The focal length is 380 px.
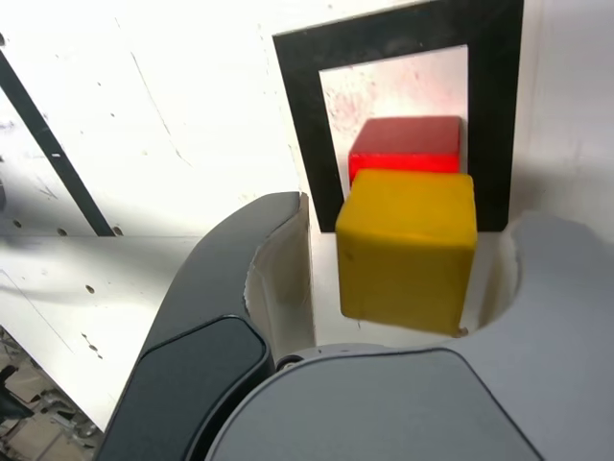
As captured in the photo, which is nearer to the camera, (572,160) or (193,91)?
(572,160)

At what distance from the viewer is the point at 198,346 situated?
2.75 inches

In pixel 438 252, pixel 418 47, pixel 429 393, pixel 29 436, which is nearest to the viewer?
pixel 429 393

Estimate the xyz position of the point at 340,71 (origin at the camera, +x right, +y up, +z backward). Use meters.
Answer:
(0.016, 0.070, -0.165)

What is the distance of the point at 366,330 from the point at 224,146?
0.154m

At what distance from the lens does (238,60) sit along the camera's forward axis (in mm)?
176

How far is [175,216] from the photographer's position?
253mm

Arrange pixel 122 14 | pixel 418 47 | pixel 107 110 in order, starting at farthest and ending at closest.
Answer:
pixel 107 110 → pixel 122 14 → pixel 418 47

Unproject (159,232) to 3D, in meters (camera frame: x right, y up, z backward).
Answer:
(-0.104, -0.001, -0.268)

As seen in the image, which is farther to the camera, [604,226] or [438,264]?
[604,226]

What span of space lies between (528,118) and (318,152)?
9.3cm

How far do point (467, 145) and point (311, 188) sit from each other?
0.265 ft

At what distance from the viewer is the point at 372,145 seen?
146mm

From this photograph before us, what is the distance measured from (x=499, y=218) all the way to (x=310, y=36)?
12.2 cm

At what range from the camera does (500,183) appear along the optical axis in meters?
0.171

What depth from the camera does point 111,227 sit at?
283 mm

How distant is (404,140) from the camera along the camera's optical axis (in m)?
0.146

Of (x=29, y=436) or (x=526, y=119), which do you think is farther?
(x=29, y=436)

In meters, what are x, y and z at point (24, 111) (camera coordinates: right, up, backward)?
(-0.182, 0.078, -0.242)

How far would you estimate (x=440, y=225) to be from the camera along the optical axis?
4.33 inches

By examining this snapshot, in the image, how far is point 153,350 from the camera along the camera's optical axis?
0.071m

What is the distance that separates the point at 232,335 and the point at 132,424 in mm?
21
